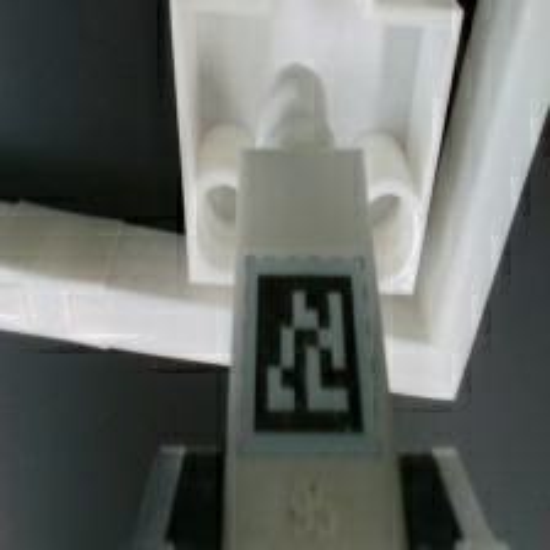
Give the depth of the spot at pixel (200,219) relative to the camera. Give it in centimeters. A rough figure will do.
17 centimeters.
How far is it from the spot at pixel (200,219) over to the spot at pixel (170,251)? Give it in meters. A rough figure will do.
0.03 meters.
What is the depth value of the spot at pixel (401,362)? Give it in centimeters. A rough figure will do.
19 centimeters.
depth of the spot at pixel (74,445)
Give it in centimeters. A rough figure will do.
25 centimeters.
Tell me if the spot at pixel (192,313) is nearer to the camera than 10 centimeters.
No.
